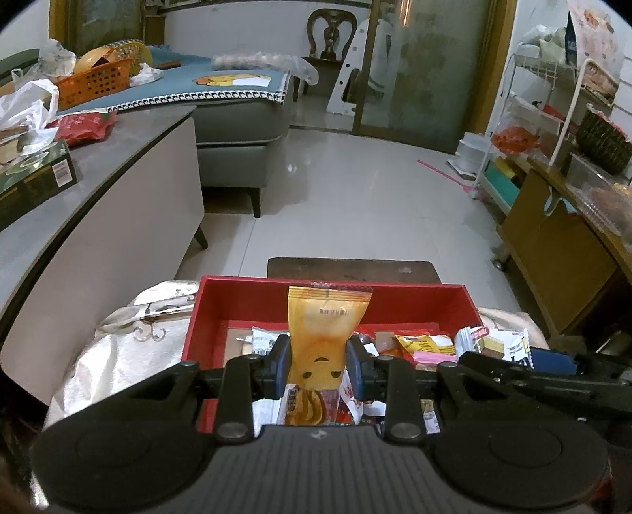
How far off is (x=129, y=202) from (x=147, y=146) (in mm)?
97

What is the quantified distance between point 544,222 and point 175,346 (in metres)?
0.844

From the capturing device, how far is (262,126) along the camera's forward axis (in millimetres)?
667

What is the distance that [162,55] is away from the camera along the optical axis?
1.041m

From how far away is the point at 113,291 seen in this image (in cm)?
34.1

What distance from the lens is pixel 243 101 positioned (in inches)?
23.76

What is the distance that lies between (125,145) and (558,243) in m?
0.930

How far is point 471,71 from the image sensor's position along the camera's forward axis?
126.1 cm

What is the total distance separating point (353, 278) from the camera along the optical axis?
0.424 meters

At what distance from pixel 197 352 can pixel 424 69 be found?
5.951ft

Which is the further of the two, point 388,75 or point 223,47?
point 223,47

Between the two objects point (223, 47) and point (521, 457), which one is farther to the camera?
point (223, 47)

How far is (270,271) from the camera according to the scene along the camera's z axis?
42.5 cm

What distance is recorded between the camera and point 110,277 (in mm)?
332

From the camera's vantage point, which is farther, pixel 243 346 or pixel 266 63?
pixel 266 63

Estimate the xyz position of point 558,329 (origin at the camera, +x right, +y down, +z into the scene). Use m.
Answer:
(0.586, 0.132, 0.530)

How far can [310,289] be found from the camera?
0.147 meters

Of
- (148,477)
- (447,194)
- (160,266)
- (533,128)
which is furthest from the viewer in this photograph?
(447,194)

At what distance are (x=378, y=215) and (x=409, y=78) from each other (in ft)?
3.485

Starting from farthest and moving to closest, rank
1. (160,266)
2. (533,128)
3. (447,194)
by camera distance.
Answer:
(447,194), (533,128), (160,266)

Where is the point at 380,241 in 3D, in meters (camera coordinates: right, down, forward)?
(0.197, -0.106, 0.909)

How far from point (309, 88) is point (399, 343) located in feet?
9.104

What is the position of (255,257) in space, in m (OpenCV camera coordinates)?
(-0.171, -0.048, 0.798)
